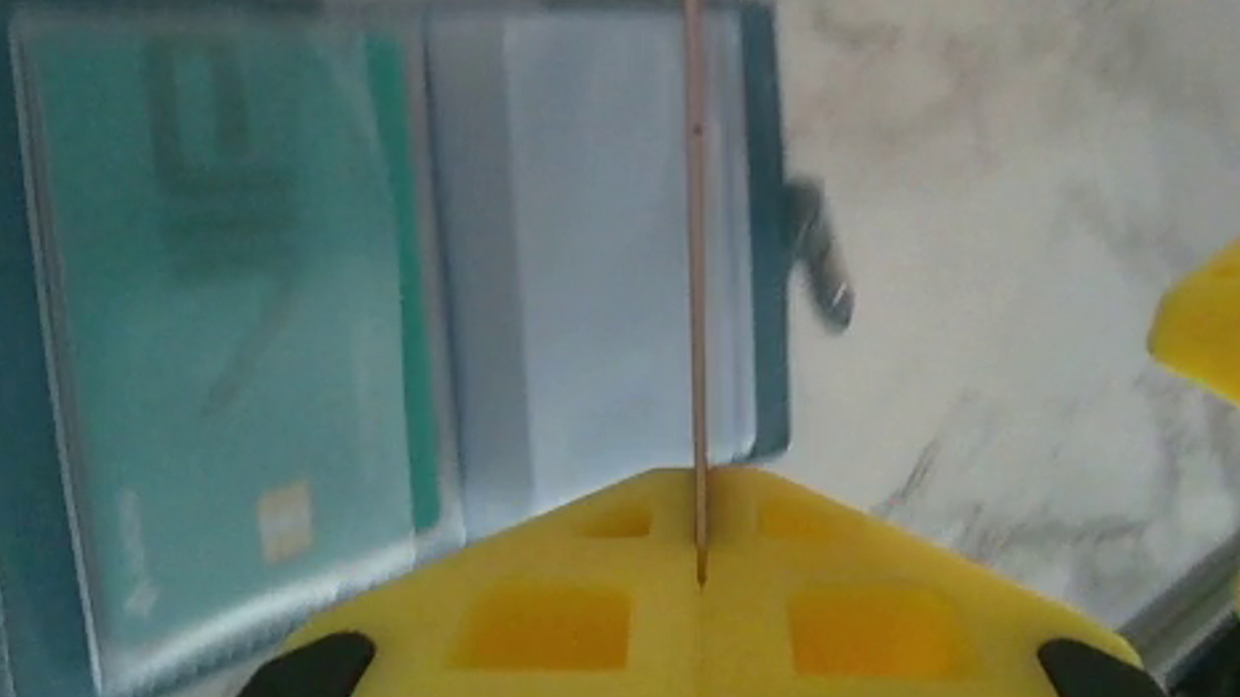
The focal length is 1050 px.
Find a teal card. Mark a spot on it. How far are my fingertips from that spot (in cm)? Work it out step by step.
Where the fingertips would meet: at (704, 527), depth ≈ 9.5 cm
Teal card: at (238, 315), depth ≈ 15.3 cm
Forward = object depth - fingertip depth = 15.3 - 9.5 = 5.8 cm
Right of the fingertips ≈ -6.8 cm
Down from the fingertips ≈ -1.3 cm
Distance = √(forward² + right² + down²) = √(5.8² + (-6.8)² + (-1.3)²) = 9.0 cm
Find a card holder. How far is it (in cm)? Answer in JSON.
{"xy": [304, 280], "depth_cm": 15.9}
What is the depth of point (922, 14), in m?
0.267
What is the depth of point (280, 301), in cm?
15.7
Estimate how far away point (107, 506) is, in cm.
14.2
